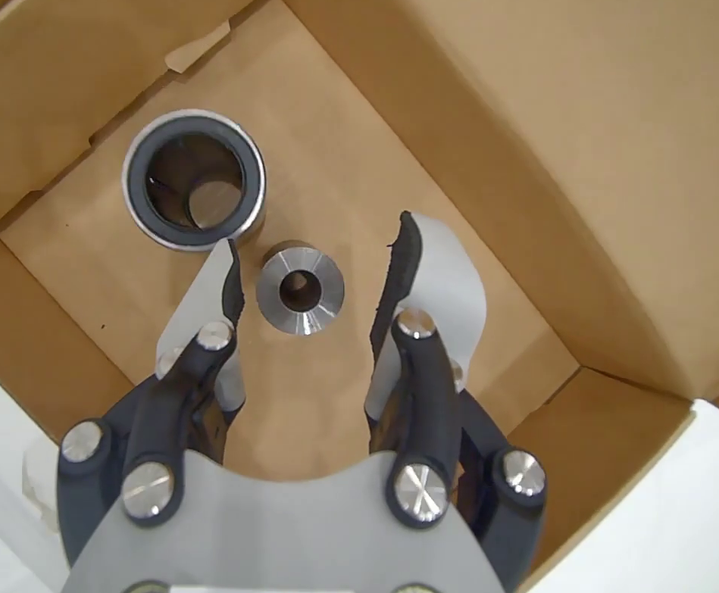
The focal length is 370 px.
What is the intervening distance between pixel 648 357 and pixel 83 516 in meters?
0.218

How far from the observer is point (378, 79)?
166 mm

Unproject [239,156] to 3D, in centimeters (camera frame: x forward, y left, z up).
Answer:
(12.1, 4.3, 5.0)

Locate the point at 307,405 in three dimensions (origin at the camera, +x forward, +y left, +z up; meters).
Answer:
(0.213, 0.031, -0.062)

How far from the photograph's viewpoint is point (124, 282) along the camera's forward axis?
179 mm

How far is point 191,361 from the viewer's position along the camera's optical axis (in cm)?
8.0

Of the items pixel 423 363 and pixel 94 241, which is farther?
pixel 94 241

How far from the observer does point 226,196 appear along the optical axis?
0.180 metres

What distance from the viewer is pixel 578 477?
0.657 feet

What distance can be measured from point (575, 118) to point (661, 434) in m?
0.154

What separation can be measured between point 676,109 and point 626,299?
7.6 cm

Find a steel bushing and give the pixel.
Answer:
(298, 294)

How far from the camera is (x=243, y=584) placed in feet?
0.171

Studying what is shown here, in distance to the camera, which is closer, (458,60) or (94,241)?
(458,60)

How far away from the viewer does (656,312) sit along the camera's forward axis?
0.533 ft

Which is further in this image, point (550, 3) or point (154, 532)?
point (550, 3)

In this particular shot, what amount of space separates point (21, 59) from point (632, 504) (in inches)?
16.90

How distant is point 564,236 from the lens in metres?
0.161
